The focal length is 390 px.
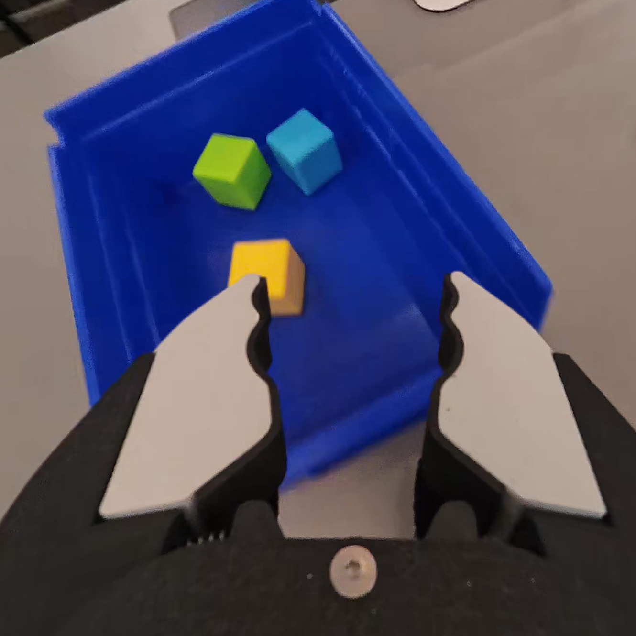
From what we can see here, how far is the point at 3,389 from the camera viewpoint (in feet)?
1.158

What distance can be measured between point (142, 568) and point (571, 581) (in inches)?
2.16

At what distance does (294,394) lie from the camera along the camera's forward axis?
0.913ft

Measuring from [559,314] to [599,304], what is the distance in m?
0.027

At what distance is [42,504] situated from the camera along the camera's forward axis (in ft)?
0.218

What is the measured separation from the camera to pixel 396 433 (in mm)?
251

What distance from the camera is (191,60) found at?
290mm

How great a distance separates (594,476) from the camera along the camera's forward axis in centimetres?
6.0

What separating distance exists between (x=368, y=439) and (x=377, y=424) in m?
0.011

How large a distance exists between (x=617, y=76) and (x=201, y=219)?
37.6 centimetres

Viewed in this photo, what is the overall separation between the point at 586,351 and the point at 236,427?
247 mm

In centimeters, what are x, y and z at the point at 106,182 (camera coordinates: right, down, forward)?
(-15.8, -10.4, 31.1)

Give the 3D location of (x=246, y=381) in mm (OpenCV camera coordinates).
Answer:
(-15, 14, 85)

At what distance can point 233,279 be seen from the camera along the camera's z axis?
0.272m

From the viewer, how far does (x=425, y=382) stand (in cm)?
20.8

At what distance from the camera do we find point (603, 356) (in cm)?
22.9

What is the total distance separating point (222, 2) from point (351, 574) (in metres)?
0.593

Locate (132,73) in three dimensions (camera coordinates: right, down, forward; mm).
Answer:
(-130, -174, 285)
